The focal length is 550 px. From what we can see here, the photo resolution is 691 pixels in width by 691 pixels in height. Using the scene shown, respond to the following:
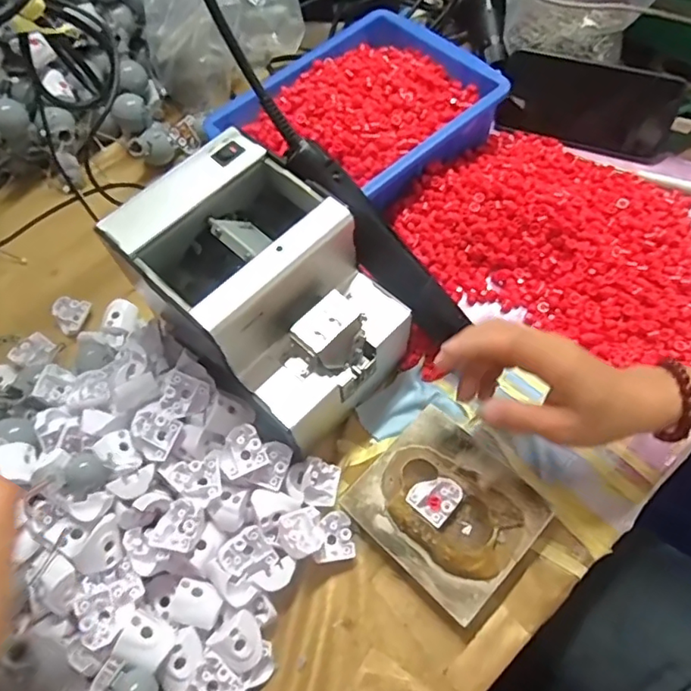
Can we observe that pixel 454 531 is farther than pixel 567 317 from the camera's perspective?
No

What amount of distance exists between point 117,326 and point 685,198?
544mm

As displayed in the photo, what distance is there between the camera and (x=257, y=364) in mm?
381

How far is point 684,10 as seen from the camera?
563mm

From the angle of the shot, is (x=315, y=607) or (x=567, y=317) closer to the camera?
(x=315, y=607)

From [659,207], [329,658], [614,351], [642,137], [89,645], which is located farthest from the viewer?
[642,137]

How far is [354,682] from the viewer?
1.188ft

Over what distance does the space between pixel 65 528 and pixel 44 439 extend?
0.242 ft

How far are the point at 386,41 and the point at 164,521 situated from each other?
20.67 inches

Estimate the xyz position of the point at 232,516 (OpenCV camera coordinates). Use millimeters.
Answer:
(-76, 115, 369)

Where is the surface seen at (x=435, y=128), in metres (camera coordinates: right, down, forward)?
(0.083, -0.200, 0.506)

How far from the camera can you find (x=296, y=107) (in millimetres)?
523

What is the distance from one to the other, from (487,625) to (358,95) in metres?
0.46

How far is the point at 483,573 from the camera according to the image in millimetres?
363

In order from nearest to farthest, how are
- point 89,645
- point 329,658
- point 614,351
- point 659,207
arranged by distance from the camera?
point 89,645
point 329,658
point 614,351
point 659,207

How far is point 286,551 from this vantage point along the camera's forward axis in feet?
1.22

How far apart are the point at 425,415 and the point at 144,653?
9.43 inches

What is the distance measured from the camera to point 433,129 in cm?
50.5

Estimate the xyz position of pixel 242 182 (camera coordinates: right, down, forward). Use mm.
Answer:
(-73, -115, 387)

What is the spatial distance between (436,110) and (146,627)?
48.6 centimetres

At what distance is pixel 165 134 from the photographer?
58.3 centimetres

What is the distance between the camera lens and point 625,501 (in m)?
0.41
